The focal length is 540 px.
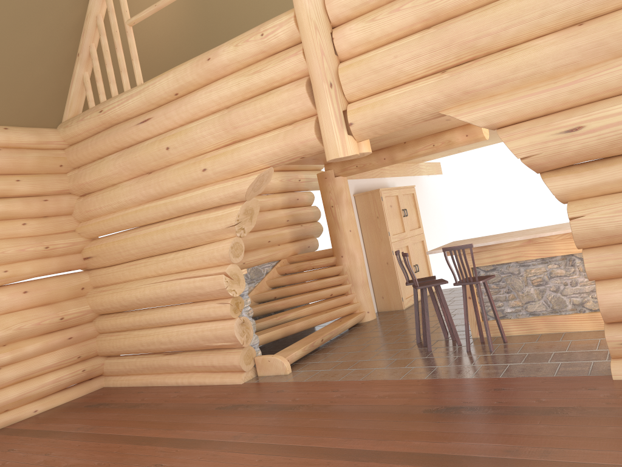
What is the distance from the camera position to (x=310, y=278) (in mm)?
10152

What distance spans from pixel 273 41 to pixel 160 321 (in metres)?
4.38

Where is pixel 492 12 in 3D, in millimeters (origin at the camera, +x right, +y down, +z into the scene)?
(1727, -2096, 5113)

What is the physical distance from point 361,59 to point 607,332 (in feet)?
12.1

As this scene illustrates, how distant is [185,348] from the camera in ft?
26.1

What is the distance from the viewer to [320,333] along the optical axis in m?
8.75

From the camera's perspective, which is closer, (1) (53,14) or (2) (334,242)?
(1) (53,14)

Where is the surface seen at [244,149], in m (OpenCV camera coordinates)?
(-0.85, -1.07, 6.90)

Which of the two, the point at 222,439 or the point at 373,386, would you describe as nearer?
the point at 222,439

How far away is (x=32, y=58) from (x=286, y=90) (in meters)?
4.36

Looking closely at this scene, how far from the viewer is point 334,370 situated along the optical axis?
705cm

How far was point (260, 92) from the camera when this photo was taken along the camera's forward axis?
22.6 ft

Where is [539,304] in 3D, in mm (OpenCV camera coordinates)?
(2891, 902, 6810)

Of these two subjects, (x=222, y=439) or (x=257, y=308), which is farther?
(x=257, y=308)

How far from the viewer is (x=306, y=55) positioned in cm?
618

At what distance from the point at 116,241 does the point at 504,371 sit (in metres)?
6.03

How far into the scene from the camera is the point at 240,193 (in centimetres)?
705

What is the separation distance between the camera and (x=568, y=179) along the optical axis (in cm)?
499

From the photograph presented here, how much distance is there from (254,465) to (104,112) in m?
6.02

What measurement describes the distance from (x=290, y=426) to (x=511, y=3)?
179 inches

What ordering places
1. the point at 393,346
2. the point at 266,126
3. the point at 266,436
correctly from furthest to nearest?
the point at 393,346 > the point at 266,126 > the point at 266,436

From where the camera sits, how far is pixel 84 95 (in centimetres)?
897

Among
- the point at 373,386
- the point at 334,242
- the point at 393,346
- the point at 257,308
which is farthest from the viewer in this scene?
the point at 334,242
